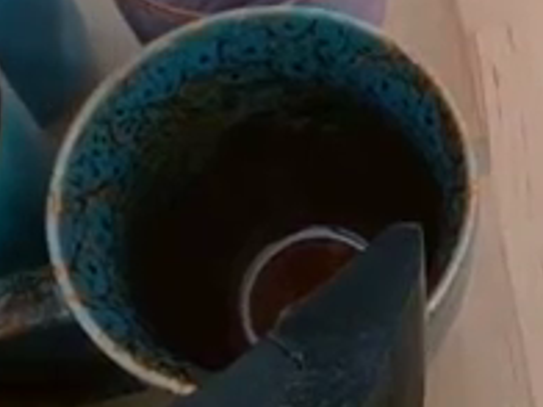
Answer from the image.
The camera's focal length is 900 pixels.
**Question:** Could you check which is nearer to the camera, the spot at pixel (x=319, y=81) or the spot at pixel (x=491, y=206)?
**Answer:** spot at pixel (x=319, y=81)

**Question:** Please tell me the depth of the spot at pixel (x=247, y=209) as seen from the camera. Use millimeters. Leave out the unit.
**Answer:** 303

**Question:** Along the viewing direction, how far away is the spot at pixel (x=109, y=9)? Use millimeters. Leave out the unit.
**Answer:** 380

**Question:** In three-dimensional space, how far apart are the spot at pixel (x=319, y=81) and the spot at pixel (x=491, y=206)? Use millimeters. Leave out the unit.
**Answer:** 146

